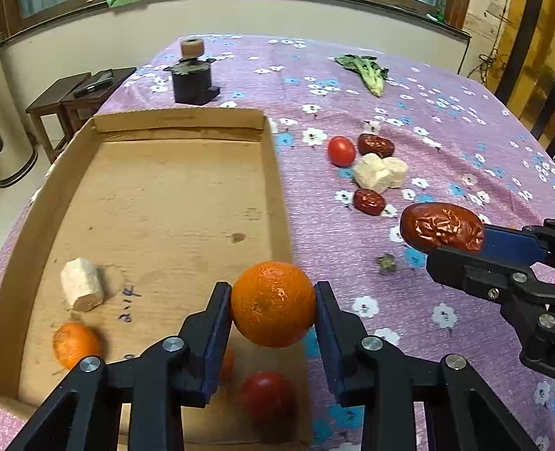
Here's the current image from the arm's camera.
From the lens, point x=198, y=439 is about 12.9 cm away.
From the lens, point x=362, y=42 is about 112.9 cm away.
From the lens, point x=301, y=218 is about 24.9 cm away.
